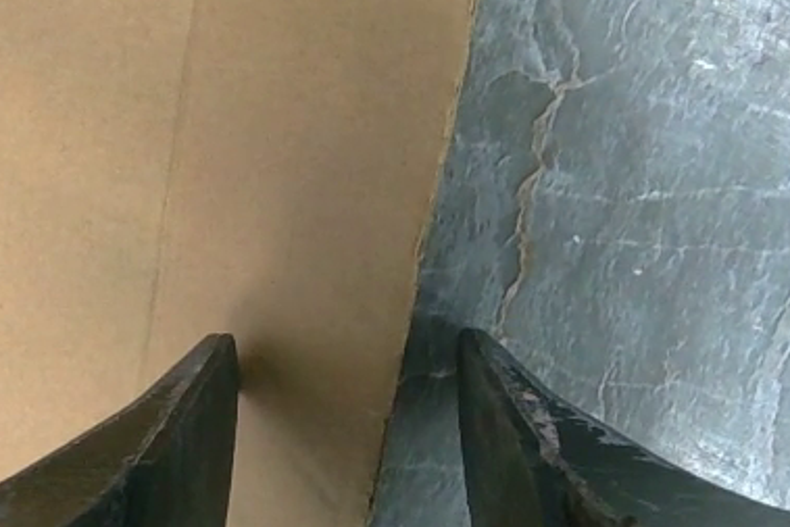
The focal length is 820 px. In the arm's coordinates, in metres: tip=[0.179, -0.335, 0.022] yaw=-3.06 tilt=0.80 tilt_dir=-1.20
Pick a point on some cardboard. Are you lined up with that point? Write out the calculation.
Cardboard: at (71, 48)
Where the gripper would land if lowered straight down: (349, 341)
Error right in the picture ≈ -0.056 m
Error up in the picture ≈ 0.057 m
Picture right, in the arm's axes = (cos(yaw), sin(yaw)) = (cos(-3.06), sin(-3.06)) = (-0.997, -0.082)
Picture up, in the arm's axes = (-sin(yaw), cos(yaw)) = (0.082, -0.997)
Move = error right × picture right + error up × picture up = -0.056 × (-0.997, -0.082) + 0.057 × (0.082, -0.997) = (0.061, -0.052) m
Target = tip + move = (0.179, -0.335) + (0.061, -0.052) = (0.240, -0.387) m
Length of the move = √(0.061² + (-0.052)²) = 0.080 m
Lined up (within 0.02 m)? 0.080 ≥ 0.02, so no
